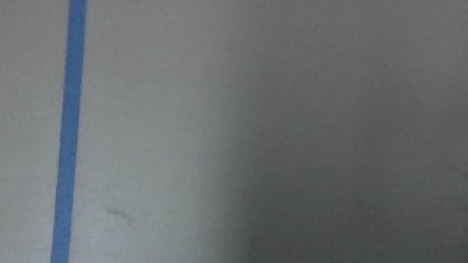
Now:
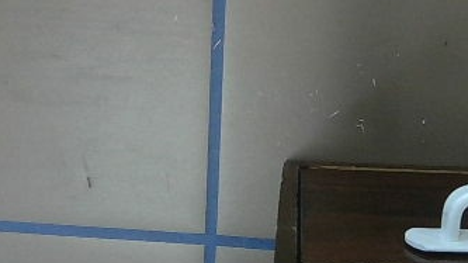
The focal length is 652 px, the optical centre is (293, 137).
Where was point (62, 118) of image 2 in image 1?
out of view
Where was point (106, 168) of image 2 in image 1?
out of view
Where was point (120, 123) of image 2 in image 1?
out of view
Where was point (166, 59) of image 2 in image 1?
out of view
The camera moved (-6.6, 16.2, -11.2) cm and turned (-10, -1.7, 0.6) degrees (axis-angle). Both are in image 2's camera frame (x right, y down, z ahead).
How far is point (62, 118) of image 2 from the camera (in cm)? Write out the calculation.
In image 1: out of view, so can't triangulate
Depth ≈ 52.2 cm
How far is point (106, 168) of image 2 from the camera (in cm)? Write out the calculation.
In image 1: out of view, so can't triangulate
Depth ≈ 52.9 cm
